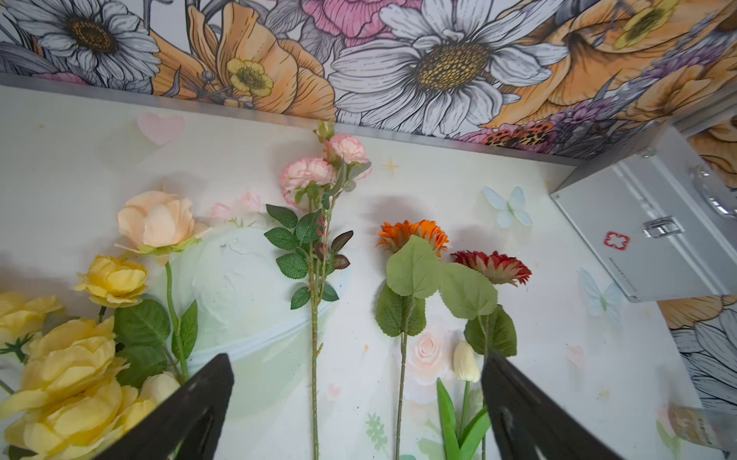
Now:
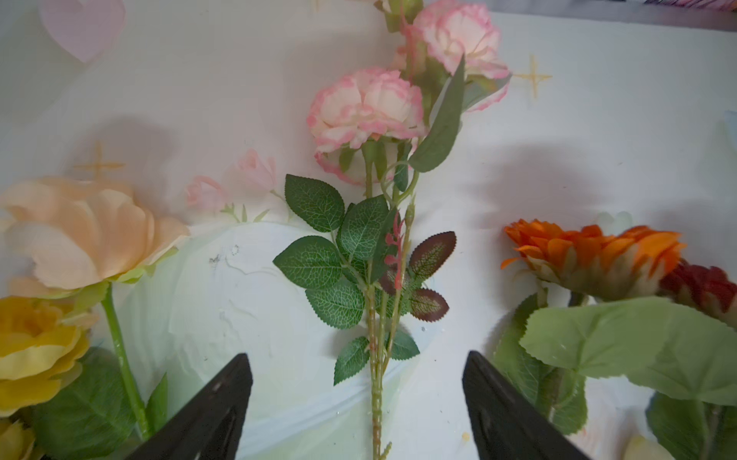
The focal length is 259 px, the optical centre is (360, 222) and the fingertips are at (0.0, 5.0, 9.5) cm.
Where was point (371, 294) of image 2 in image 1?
[311, 260]
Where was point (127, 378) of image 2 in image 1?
[167, 307]
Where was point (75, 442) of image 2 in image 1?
[136, 338]
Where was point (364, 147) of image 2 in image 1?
[307, 189]
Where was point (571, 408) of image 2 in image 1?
[417, 319]
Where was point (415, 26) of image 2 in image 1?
[329, 142]
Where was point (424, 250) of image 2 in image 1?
[338, 239]
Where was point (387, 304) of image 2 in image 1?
[319, 267]
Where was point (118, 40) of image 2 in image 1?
[179, 136]
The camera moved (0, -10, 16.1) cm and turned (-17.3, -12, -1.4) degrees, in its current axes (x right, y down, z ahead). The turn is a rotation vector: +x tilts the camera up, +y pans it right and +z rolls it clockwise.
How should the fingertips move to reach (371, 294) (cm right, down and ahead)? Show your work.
Same point in image 1: (311, 260)
Lens distortion: small
With the camera's turn undone = (311, 260) rotated by (17.3, 12, 1.4) degrees = (366, 180)
Shift in y = 180 - 294 = -114 px
Pixels from centre = 180 - 222 = -42 px
Depth = (focal length · move down - pixels from centre · move ahead) / shift = (259 · (-10) - (-42) · 16.1) / (-114) = (-2590 - (-676.2)) / (-114) = -1913.8 / (-114) = 16.8 cm
Right of the camera ≈ 0.7 cm
Down from the camera ≈ 4.4 cm
From the fingertips = (right, down, depth) - fingertips = (0.7, 4.4, 16.8) - (0.0, 5.0, 9.5) = (0.7, -0.6, 7.3) cm
Between the fingers? no
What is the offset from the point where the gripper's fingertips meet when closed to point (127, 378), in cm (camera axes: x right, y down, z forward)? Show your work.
Same point in image 1: (167, 307)
Lens distortion: small
With the camera's turn undone = (167, 307) rotated by (17.3, 12, 1.4) degrees = (246, 218)
Shift in y = 218 - 378 = -160 px
Pixels from centre = 218 - 222 = -4 px
Depth = (focal length · move down - pixels from centre · move ahead) / shift = (259 · (-10) - (-4) · 16.1) / (-160) = (-2590 - (-64.4)) / (-160) = -2525.6 / (-160) = 15.8 cm
Right of the camera ≈ -14.3 cm
Down from the camera ≈ 9.0 cm
From the fingertips = (right, down, depth) - fingertips = (-14.3, 9.0, 15.8) - (0.0, 5.0, 9.5) = (-14.3, 4.0, 6.3) cm
Between the fingers? no
